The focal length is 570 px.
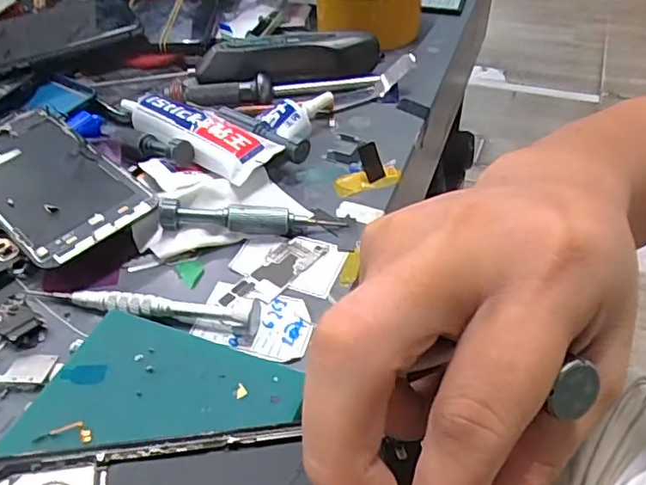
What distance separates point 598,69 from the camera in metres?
2.046

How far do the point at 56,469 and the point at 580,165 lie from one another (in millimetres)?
224

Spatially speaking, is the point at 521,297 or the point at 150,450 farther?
the point at 150,450

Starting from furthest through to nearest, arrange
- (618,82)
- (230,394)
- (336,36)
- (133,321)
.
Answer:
(618,82) > (336,36) > (133,321) > (230,394)

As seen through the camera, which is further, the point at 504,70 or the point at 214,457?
the point at 504,70

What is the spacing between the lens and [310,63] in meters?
0.448

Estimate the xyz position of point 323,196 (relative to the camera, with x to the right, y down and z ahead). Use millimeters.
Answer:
(0, -29, 363)

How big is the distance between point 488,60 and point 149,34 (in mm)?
1795

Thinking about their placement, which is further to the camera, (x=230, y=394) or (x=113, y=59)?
(x=113, y=59)

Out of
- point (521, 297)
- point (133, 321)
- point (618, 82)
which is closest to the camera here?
point (521, 297)

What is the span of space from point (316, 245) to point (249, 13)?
307 mm

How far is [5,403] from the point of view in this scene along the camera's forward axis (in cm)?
26.1

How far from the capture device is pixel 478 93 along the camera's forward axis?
187.4 centimetres

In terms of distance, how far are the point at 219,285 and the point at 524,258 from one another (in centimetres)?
19.5

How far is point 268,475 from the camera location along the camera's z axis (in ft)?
0.588

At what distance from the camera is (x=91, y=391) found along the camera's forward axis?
0.801ft

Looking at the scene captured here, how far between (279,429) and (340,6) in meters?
0.415

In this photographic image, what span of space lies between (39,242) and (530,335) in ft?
0.867

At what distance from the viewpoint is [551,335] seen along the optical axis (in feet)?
0.476

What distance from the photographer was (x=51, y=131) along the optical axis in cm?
38.5

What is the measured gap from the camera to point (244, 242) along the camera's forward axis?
1.093 ft

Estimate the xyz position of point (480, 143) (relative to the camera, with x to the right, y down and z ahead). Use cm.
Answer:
(46.2, -29.1, 167.2)

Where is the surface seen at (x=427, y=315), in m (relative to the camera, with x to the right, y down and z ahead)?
(0.025, 0.018, 0.139)
